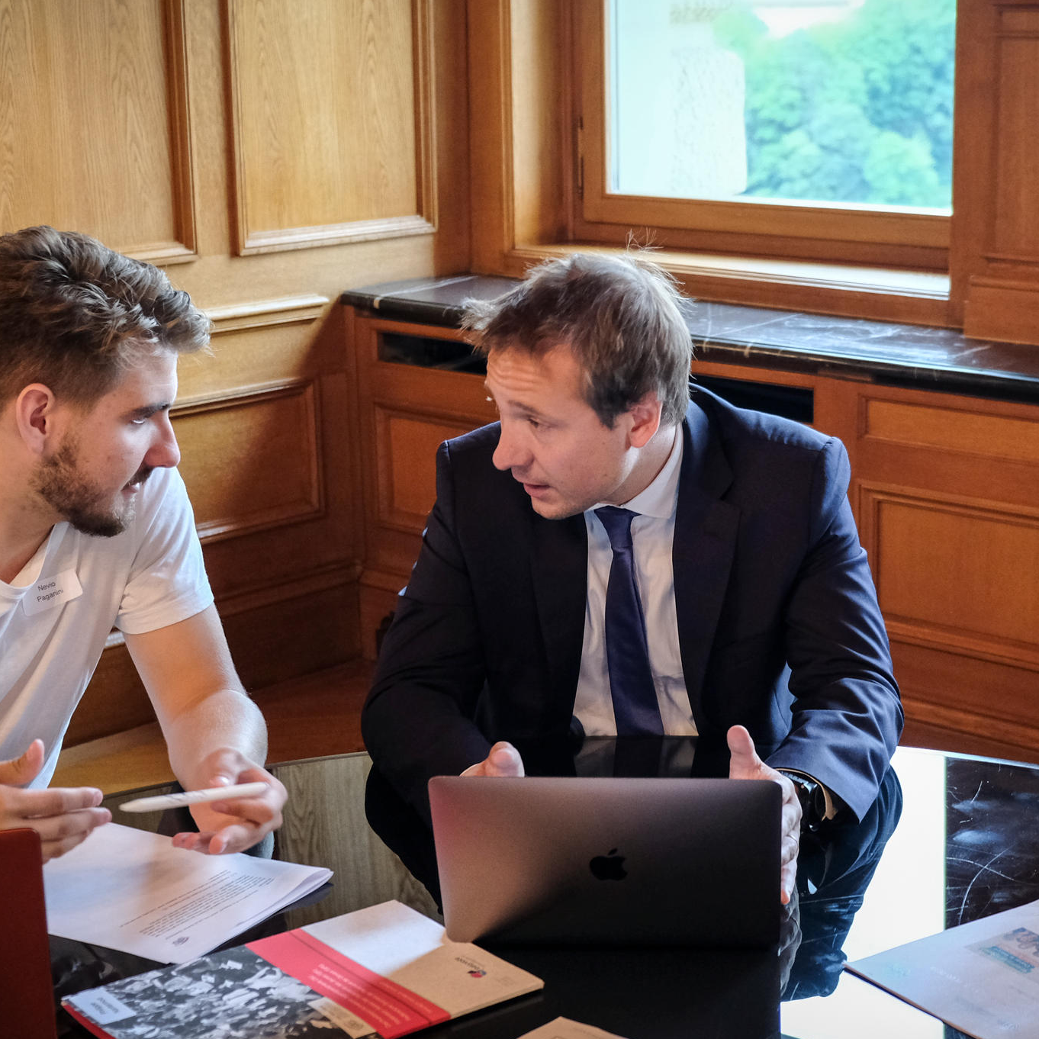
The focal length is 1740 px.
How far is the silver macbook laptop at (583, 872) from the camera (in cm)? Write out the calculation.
Endpoints: (436, 861), (780, 861)
True size: about 27.8 cm
Size in pixels = 780 - 436 = 344 px
Distance = focal length * true size / size in pixels = 1740 * 27.8 / 344 = 140.6 cm
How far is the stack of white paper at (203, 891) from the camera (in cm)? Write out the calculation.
Endpoints: (47, 924), (330, 871)
True size: about 25.8 cm
Size in pixels = sqrt((330 - 47)^2 + (924 - 871)^2) = 288 px
Distance = focal length * true size / size in pixels = 1740 * 25.8 / 288 = 155.9 cm
